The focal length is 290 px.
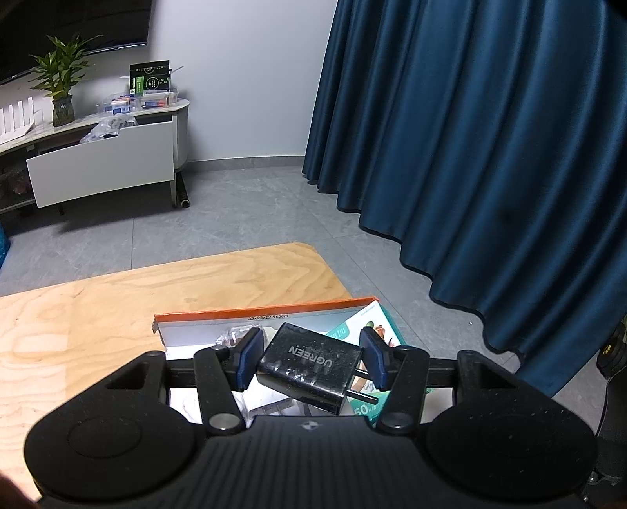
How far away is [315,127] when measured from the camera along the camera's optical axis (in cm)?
139.8

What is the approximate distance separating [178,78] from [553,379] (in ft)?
6.160

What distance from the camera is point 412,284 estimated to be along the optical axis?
1.043 m

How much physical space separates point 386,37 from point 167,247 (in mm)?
1158

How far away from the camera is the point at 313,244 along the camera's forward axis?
1126 millimetres

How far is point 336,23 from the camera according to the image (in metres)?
1.030

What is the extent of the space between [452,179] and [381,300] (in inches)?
18.58

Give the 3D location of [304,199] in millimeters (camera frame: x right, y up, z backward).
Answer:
(-40, 338, -1404)

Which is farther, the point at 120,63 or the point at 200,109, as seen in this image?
the point at 200,109

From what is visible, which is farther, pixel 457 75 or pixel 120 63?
pixel 120 63

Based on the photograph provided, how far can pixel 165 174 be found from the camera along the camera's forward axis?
0.945 m

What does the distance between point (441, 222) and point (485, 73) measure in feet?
1.791

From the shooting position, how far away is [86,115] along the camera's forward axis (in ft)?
2.804

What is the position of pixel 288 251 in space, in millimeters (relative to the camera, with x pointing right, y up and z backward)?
(-35, 25, -425)

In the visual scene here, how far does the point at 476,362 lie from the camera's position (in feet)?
0.277

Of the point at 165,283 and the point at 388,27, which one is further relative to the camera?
the point at 388,27

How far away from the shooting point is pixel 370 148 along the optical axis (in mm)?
1169
